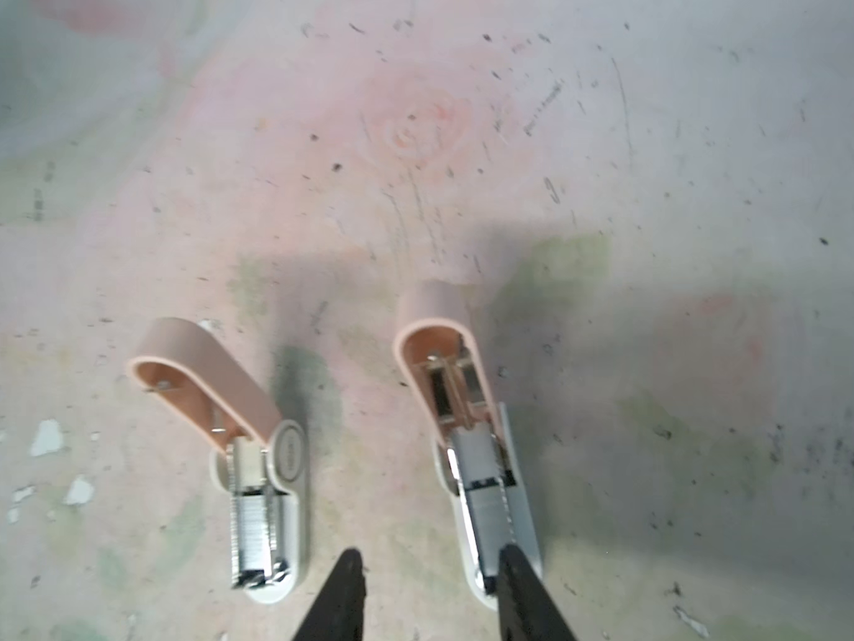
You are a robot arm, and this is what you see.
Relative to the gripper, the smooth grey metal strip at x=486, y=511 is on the right.
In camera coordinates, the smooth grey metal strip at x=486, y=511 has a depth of 145 millimeters.
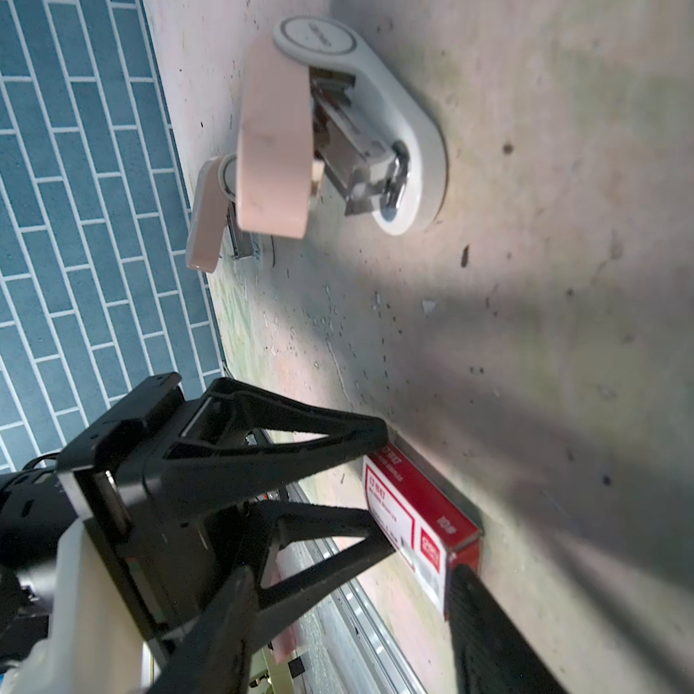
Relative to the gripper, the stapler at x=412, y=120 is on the right.
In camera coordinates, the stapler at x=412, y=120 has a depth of 93 millimeters.
